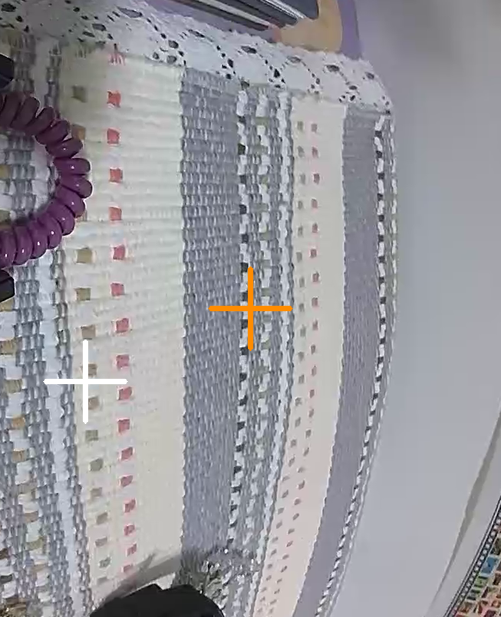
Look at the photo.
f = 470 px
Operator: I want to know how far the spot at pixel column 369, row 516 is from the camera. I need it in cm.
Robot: The depth is 36.6 cm.
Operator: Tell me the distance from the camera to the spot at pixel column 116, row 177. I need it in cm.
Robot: Approximately 14.6 cm.
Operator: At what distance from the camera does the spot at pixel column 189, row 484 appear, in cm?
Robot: Close to 20.5 cm.
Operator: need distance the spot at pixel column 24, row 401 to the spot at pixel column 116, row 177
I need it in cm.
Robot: approx 7.9 cm
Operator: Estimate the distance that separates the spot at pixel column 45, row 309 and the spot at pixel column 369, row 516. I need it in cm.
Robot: It's about 33.7 cm.
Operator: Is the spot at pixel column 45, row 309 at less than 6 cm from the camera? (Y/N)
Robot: N
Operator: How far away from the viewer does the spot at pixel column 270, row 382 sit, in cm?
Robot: 23.5 cm, roughly.
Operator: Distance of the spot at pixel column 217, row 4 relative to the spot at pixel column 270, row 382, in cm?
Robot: The distance is about 17.4 cm.
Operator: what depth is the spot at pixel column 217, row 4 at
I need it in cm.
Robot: I'd estimate 16.0 cm.
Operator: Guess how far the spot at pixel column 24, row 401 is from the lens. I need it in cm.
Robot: 13.3 cm or so.
